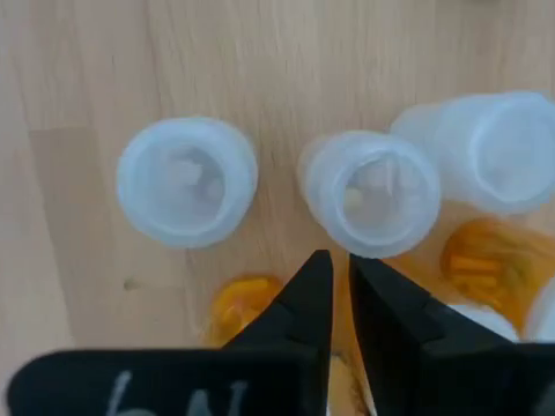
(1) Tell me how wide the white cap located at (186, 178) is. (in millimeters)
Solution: 32 mm.
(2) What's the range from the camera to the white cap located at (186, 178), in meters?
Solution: 0.09 m.
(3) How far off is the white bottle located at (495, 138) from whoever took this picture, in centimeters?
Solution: 10 cm.
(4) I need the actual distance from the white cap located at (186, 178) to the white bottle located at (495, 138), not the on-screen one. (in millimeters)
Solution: 78 mm.
